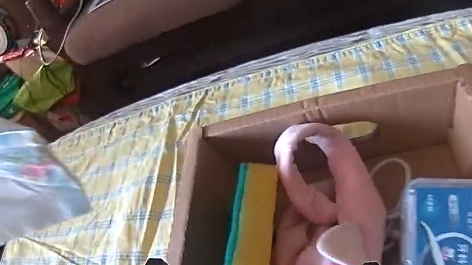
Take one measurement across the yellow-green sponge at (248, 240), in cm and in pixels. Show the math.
True span ~ 2.9 cm
Edge pixels: (227, 237), (272, 244)
Span in pixels = sqrt((272 - 227)**2 + (244 - 237)**2) = 46 px
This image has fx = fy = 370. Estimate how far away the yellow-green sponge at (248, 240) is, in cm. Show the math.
Depth = focal length * true span / span in pixels = 370 * 2.9 / 46 = 23.3 cm
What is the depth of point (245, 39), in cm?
97.9
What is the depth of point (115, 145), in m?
0.507
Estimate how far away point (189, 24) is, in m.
0.939
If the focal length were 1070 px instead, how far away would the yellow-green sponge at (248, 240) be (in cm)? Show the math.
Depth = focal length * true span / span in pixels = 1070 * 2.9 / 46 = 67.5 cm
